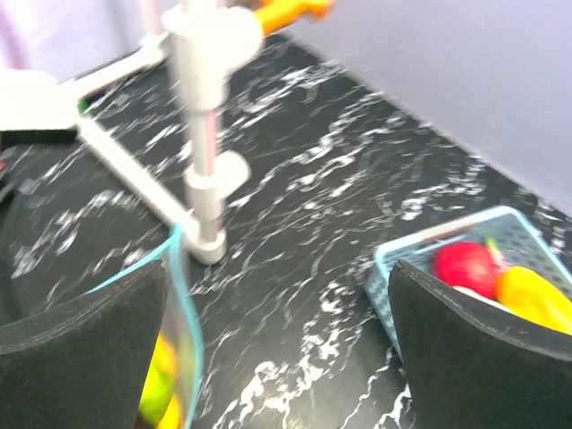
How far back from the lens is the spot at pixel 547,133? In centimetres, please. Roughly 56.7 centimetres from the viewpoint.
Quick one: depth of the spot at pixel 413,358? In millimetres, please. I'd estimate 121 millimetres.
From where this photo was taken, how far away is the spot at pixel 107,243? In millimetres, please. That's 496 millimetres.
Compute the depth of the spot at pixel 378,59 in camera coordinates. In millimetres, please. Maybe 685 millimetres.
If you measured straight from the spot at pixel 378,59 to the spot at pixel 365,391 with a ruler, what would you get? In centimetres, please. 54.0 centimetres
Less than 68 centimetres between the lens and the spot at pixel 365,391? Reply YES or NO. YES.
